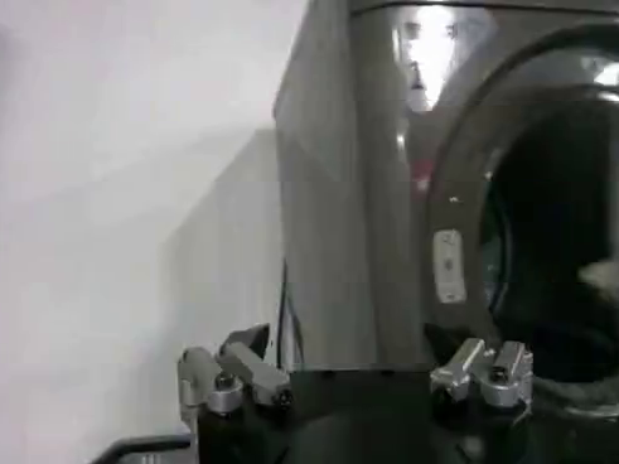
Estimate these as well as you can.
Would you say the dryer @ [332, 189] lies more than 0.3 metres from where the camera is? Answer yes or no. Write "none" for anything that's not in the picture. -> Yes.
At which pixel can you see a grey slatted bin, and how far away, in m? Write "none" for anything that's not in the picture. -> none
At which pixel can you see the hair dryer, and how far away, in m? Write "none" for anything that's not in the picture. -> none
